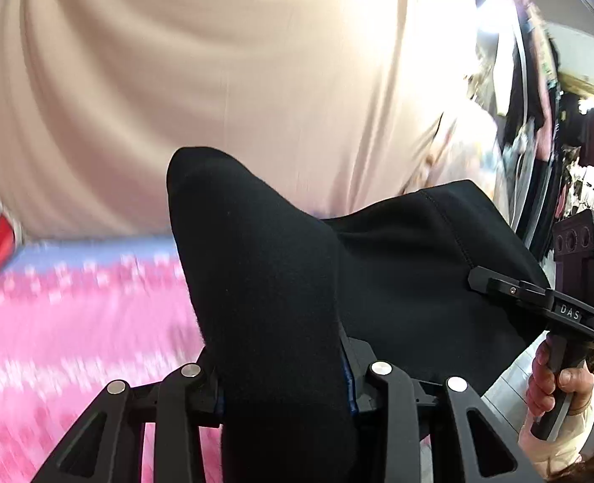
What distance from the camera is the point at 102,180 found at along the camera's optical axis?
0.43m

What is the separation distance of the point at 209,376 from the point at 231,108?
1.674ft

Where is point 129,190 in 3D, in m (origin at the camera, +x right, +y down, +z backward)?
(-0.366, -0.116, -0.474)

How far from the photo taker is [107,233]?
0.53 meters

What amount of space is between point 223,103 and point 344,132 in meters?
0.33

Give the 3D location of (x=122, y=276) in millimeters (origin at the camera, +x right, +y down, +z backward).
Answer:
(-376, 72, -464)

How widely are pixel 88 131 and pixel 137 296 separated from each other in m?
0.35

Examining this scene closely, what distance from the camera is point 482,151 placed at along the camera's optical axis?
0.61 meters

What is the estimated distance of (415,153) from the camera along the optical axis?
2.576ft

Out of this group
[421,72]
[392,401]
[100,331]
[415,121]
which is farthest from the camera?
[415,121]

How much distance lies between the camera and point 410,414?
5.4 centimetres

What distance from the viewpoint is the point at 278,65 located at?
0.45 meters

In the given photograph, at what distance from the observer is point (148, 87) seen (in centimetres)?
36.2

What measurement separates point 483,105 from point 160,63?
1.01m

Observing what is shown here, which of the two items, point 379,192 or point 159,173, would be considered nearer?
point 159,173

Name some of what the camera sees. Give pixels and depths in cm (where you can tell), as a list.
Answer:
- pink rose-print bed (55, 337)
- beige curtain (224, 84): 42.8 cm

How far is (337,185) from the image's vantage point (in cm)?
75.8

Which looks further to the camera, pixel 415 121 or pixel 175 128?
pixel 415 121
